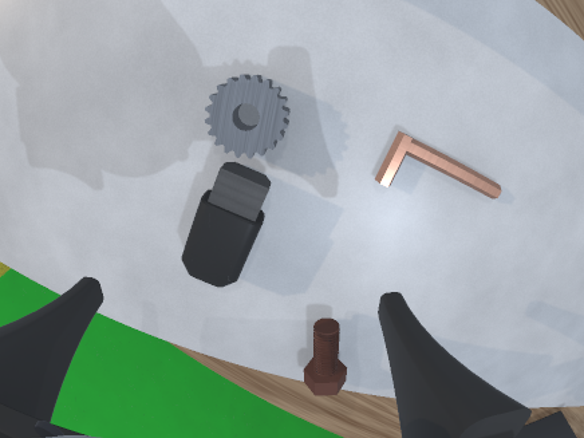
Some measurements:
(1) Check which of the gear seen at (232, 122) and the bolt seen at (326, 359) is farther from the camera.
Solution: The bolt
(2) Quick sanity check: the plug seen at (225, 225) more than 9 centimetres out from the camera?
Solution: Yes
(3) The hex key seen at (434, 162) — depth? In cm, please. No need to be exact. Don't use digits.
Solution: Twelve centimetres
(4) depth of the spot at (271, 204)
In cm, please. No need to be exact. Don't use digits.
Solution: Fourteen centimetres
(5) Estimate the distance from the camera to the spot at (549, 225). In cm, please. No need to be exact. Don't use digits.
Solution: Fourteen centimetres
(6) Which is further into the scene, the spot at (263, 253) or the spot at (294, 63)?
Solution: The spot at (263, 253)
